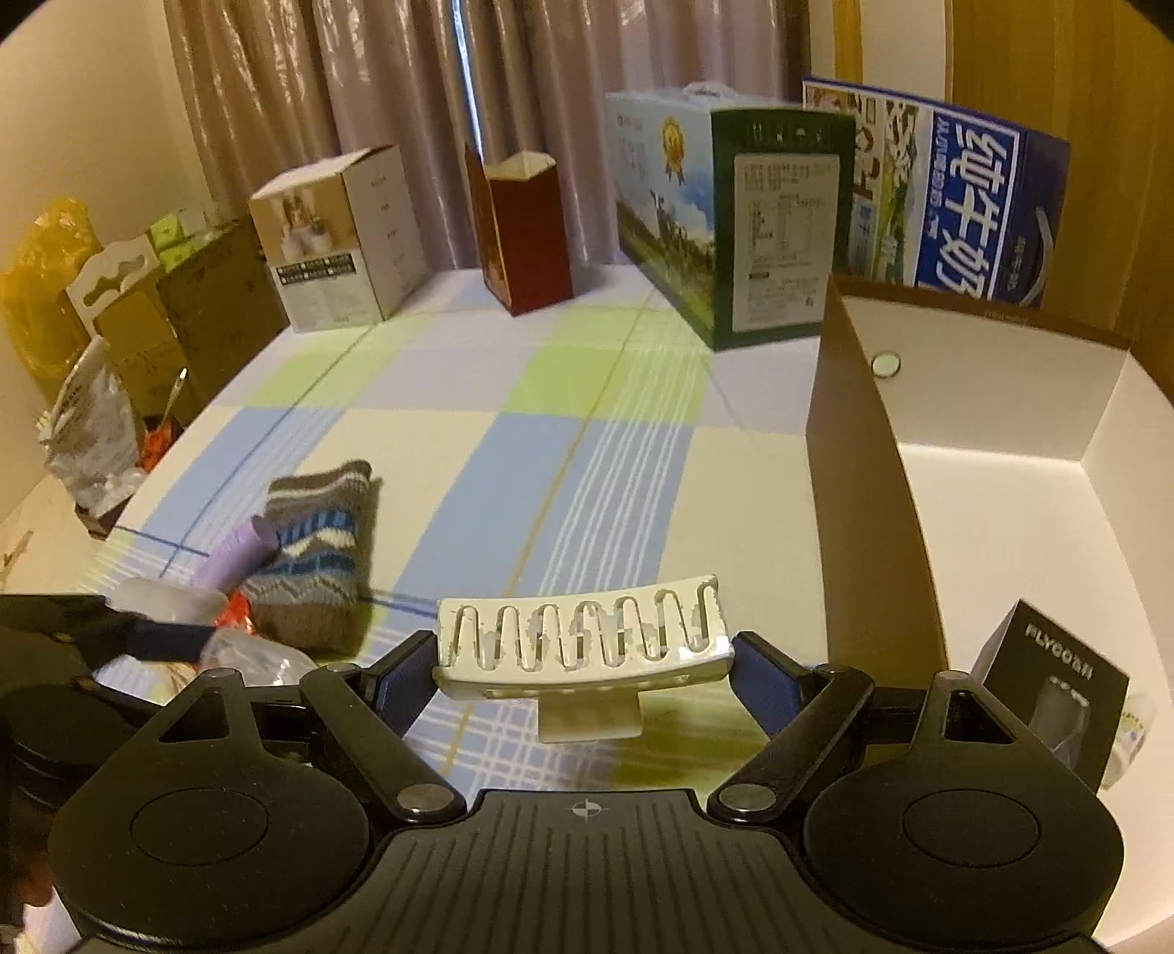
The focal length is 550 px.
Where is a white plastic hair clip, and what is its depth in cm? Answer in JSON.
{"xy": [585, 654], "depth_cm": 12.9}
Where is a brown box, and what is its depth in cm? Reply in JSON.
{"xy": [515, 197], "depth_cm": 43.0}
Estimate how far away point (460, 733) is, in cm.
24.0
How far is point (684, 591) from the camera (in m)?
0.137
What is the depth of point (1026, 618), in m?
0.186
